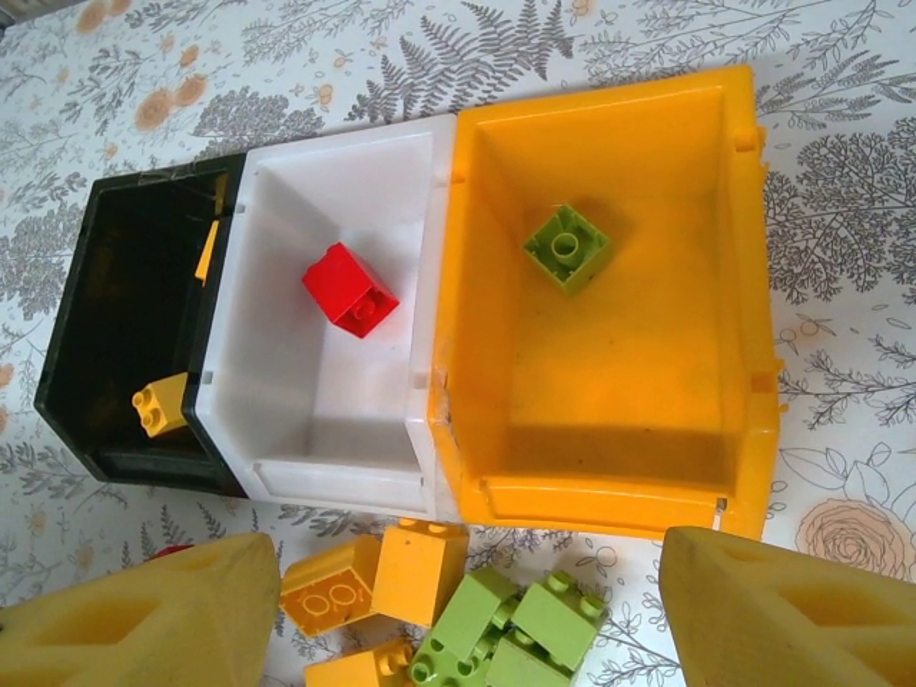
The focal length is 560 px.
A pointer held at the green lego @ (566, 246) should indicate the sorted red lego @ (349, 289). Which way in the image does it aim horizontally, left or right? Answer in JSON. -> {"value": "left"}
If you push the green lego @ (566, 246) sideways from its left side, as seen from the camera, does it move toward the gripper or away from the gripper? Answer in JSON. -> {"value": "away from the gripper"}
